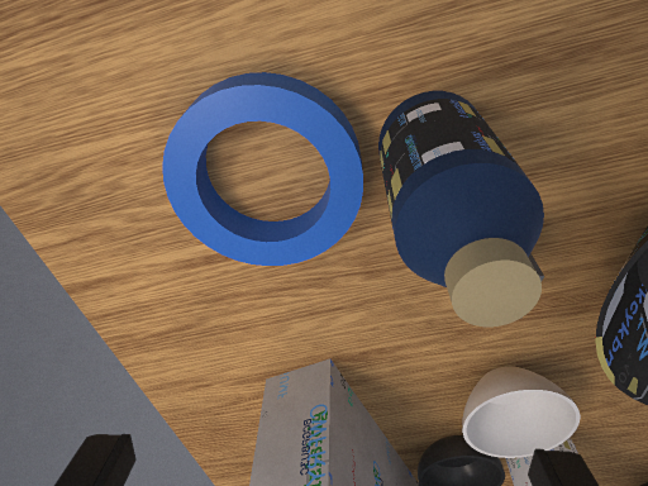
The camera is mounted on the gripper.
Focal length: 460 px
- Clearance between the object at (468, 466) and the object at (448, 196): 248 millimetres
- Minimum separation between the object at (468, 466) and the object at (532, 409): 21 millimetres
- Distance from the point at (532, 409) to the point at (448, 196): 294 millimetres
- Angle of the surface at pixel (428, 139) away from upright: 0°
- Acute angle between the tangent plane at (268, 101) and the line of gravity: 90°
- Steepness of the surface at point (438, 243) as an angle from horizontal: 57°
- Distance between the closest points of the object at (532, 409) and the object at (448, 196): 157 millimetres
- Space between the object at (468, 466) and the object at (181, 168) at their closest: 239 millimetres
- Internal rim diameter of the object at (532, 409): 81 millimetres
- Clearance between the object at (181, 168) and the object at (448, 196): 11 millimetres
